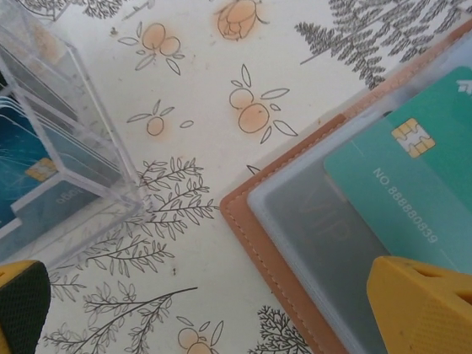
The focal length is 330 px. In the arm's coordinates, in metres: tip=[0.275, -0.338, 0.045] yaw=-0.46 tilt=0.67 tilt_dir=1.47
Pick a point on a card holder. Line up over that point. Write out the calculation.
Card holder: pixel (297, 261)
Where the gripper would land: (234, 257)
Offset right in the picture ≈ 0.024 m
Offset up in the picture ≈ -0.001 m
Picture right, in the arm's axes = (cos(yaw), sin(yaw)) = (cos(-0.46), sin(-0.46)) = (0.896, -0.444)
Picture up, in the arm's axes = (-sin(yaw), cos(yaw)) = (0.444, 0.896)
Move = offset right × picture right + offset up × picture up = 0.024 × (0.896, -0.444) + (-0.001) × (0.444, 0.896) = (0.021, -0.012) m
Target = tip + move = (0.275, -0.338) + (0.021, -0.012) = (0.296, -0.350) m
Distance to move = √(0.021² + (-0.012)²) = 0.024 m
Lined up already (within 0.02 m)? 0.024 ≥ 0.02, so no
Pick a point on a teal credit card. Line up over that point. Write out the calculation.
Teal credit card: pixel (403, 172)
Where the gripper would land: (234, 257)
Offset right in the picture ≈ 0.060 m
Offset up in the picture ≈ 0.028 m
Picture right, in the arm's axes = (cos(yaw), sin(yaw)) = (cos(-0.46), sin(-0.46)) = (0.896, -0.444)
Picture up, in the arm's axes = (-sin(yaw), cos(yaw)) = (0.444, 0.896)
Move = offset right × picture right + offset up × picture up = 0.060 × (0.896, -0.444) + 0.028 × (0.444, 0.896) = (0.066, -0.002) m
Target = tip + move = (0.275, -0.338) + (0.066, -0.002) = (0.341, -0.340) m
Distance to move = √(0.066² + (-0.002)²) = 0.066 m
Lined up already (within 0.02 m)? 0.066 ≥ 0.02, so no
